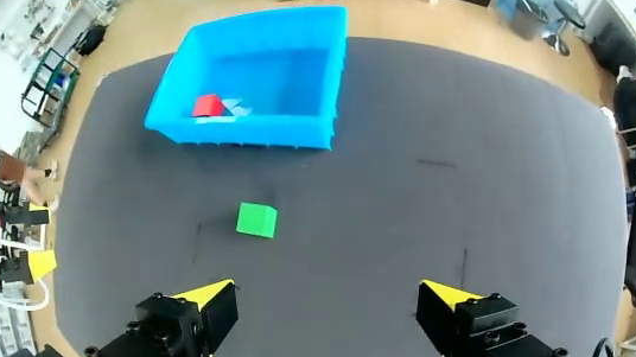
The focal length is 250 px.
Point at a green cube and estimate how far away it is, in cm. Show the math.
Position in the image: (256, 221)
Endpoints: (254, 235), (259, 204)
Apparent span = √((259 - 254)² + (235 - 204)²) = 31 px
Physical span ≈ 3.0 cm
Depth = focal length · physical span / apparent span = 250 · 3.0 / 31 = 24.2 cm
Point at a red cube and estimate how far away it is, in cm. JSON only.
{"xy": [207, 104], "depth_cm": 26.6}
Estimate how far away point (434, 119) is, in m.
0.268
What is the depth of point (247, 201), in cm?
27.1
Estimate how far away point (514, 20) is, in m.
1.035
